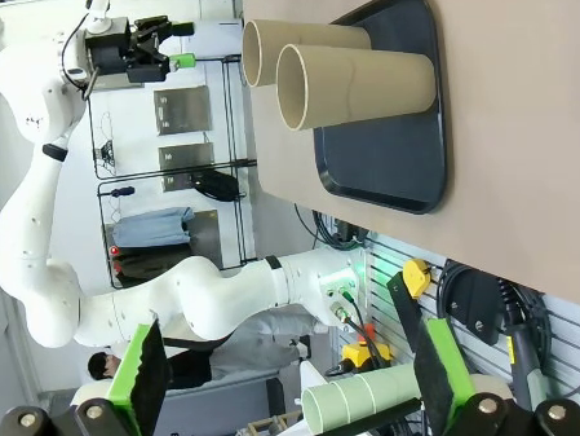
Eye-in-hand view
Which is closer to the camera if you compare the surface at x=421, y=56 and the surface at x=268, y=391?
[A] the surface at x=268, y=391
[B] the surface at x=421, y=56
[B] the surface at x=421, y=56
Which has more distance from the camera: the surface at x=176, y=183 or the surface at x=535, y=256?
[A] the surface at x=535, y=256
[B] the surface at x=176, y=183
[B] the surface at x=176, y=183
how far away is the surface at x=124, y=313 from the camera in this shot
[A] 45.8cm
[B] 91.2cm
[B] 91.2cm
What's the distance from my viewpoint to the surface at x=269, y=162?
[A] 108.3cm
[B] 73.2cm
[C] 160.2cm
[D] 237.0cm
[A] 108.3cm
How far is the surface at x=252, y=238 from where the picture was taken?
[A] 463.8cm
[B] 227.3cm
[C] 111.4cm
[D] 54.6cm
[A] 463.8cm
